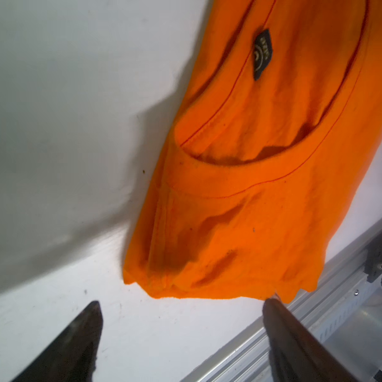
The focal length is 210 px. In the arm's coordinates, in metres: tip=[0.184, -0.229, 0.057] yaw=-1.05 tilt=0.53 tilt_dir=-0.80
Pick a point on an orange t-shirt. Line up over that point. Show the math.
Orange t-shirt: pixel (265, 182)
Spot straight below the gripper: (160, 269)
Gap right in the image ≈ 0.072 m
Gap up in the image ≈ 0.037 m
Image right, in the arm's axes = (cos(yaw), sin(yaw)) = (cos(-1.05), sin(-1.05)) = (0.498, -0.867)
Image up, in the arm's axes = (-sin(yaw), cos(yaw)) = (0.867, 0.498)
Move = gap right * image right + gap up * image up = 0.072 * (0.498, -0.867) + 0.037 * (0.867, 0.498) = (0.068, -0.044) m
Target = tip + move = (0.184, -0.229) + (0.068, -0.044) = (0.252, -0.273) m
Length of the move = sqrt(0.068^2 + (-0.044)^2) = 0.081 m
Lined up to begin with (within 0.02 m)? 0.081 >= 0.02, so no
